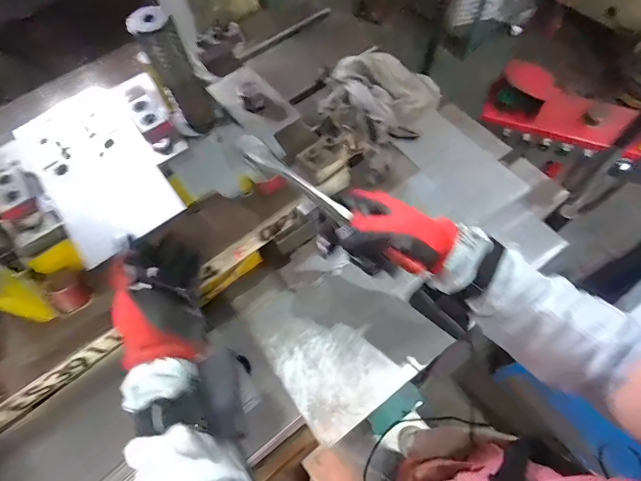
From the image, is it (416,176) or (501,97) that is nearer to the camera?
(416,176)

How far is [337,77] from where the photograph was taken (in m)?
0.762

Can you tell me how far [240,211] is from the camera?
0.541 meters

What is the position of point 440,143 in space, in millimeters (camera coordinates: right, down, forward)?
(228, -185, 705)

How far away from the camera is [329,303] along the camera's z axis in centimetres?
58.5

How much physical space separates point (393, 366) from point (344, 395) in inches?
3.28

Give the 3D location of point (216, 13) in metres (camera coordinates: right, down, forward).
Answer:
(-0.242, -0.528, 0.866)

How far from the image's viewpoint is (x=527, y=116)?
40.58 inches

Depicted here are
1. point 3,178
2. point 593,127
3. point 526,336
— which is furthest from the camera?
point 593,127

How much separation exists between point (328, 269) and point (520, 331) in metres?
0.298

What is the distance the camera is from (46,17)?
5.607 ft

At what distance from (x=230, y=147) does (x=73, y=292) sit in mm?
290

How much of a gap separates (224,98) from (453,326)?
465mm

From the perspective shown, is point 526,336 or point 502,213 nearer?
point 526,336

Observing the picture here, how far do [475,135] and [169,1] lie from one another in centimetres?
79.6

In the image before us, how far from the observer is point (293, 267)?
0.600 meters

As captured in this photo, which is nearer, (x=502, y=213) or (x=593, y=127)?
(x=502, y=213)

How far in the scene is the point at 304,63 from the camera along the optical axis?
87.5 centimetres

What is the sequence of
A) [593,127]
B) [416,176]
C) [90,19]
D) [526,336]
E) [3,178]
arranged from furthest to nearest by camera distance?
[90,19] > [593,127] > [416,176] > [3,178] > [526,336]

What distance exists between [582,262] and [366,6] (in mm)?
2027

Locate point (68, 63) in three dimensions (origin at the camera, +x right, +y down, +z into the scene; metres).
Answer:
(-1.251, -0.879, 1.846)

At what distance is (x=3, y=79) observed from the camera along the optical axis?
5.720 ft

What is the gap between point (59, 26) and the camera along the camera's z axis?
5.745 ft
